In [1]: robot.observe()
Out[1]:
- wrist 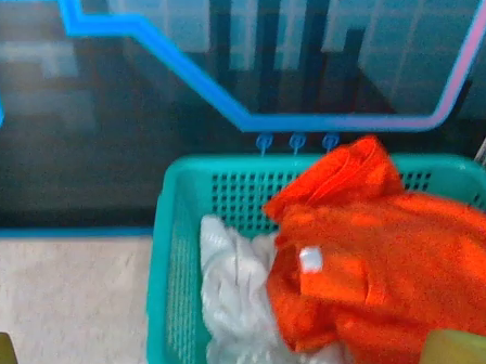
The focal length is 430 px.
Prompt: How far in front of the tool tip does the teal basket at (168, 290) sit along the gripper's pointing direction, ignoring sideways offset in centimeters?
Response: 21.3

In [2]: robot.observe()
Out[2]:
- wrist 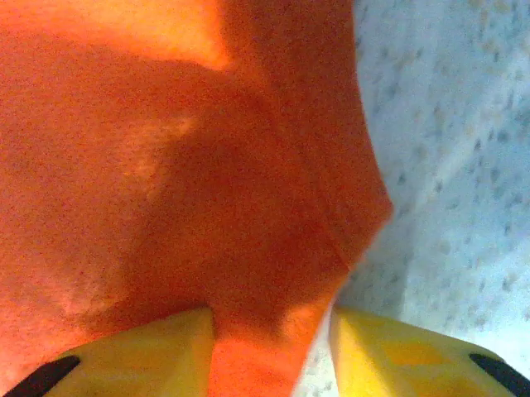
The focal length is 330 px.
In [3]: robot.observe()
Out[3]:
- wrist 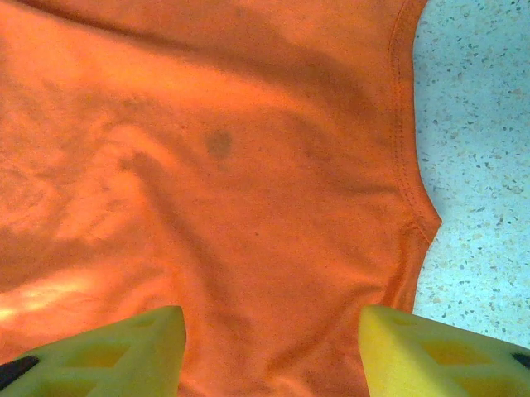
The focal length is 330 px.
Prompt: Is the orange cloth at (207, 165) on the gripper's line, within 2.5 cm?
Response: no

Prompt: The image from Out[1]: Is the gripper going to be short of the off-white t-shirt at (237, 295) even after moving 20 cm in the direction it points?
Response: yes

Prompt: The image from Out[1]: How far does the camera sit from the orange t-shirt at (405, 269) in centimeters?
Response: 36.5

